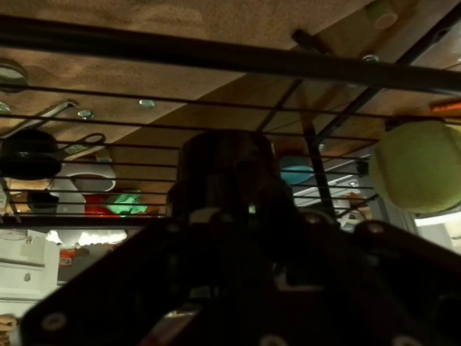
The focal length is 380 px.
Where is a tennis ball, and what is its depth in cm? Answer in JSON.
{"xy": [425, 167], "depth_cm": 24.4}
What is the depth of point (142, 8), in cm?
33.2
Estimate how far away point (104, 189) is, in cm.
64.5
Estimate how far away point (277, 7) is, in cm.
34.0
